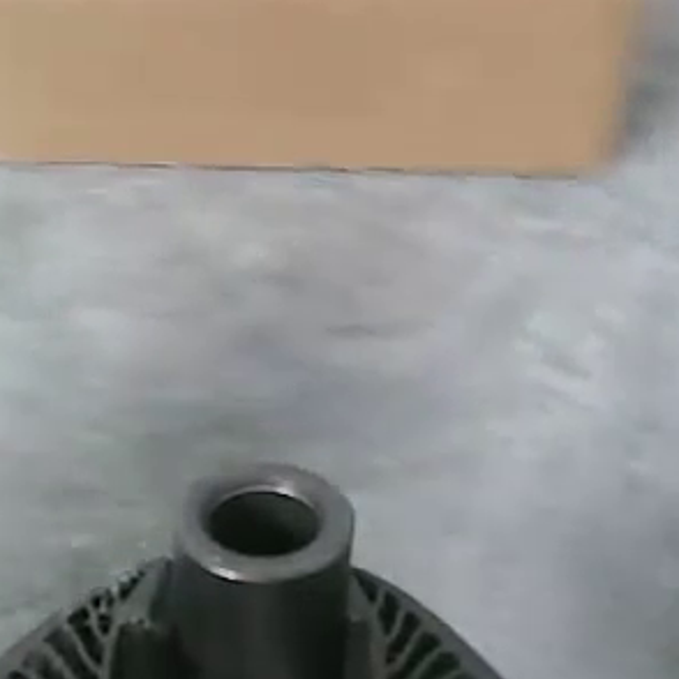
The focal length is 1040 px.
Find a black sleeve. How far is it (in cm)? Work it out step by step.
Position in the image: (259, 615)
Endpoints: (147, 619), (347, 640)
Span in pixels = sqrt((347 - 147)^2 + (640 - 619)^2) = 201 px
Actual span: about 2.3 cm
Depth = focal length * actual span / span in pixels = 1040 * 2.3 / 201 = 11.9 cm
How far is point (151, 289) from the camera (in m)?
0.29
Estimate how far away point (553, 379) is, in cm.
25.7
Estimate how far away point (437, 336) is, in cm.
26.7
